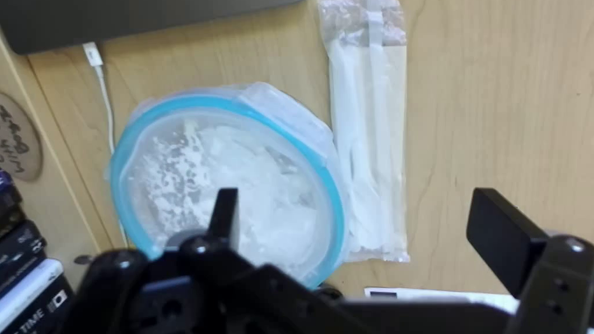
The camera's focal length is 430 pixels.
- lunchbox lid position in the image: column 240, row 148
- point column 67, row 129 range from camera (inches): 14.9
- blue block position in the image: No blue block in this image.
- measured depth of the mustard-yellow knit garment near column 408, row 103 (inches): Not found.
